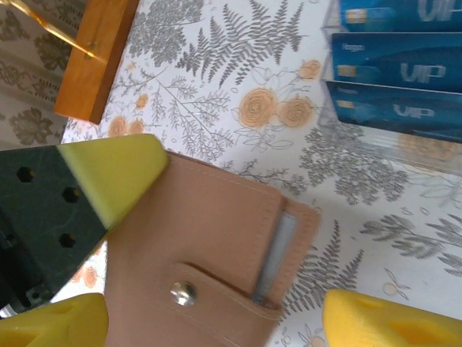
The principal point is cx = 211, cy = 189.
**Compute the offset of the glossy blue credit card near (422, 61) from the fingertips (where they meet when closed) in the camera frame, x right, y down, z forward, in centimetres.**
11.7, -10.7, 7.7

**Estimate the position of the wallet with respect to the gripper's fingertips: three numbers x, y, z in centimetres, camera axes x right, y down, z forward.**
-0.3, -0.9, 3.1

